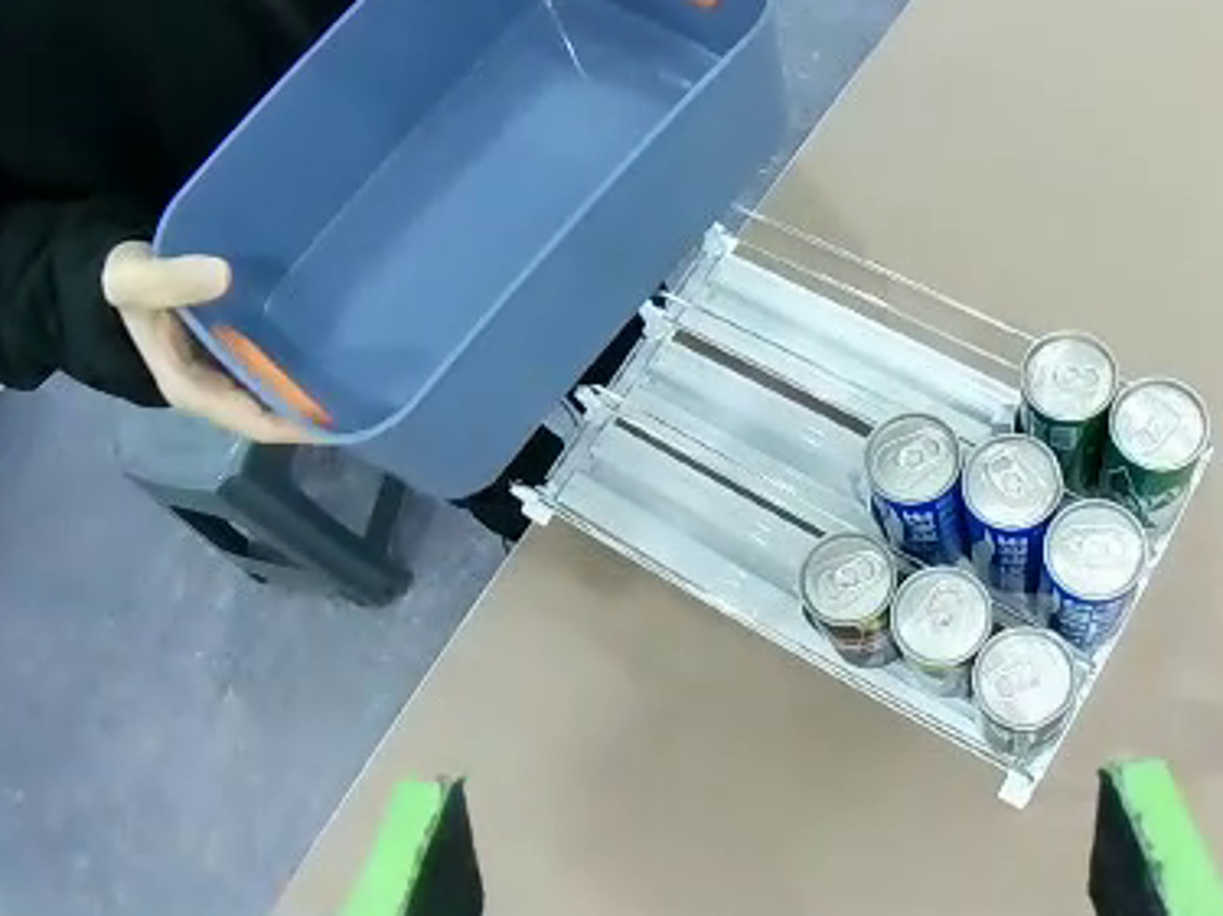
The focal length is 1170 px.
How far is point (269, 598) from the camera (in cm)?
180.3
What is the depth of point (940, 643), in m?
0.577
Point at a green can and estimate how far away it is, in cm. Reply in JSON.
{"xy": [1162, 418], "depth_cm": 58.3}
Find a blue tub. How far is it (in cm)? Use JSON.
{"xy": [533, 115], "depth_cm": 63.0}
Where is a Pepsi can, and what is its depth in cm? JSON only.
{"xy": [1012, 480], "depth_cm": 58.5}
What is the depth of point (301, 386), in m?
0.542
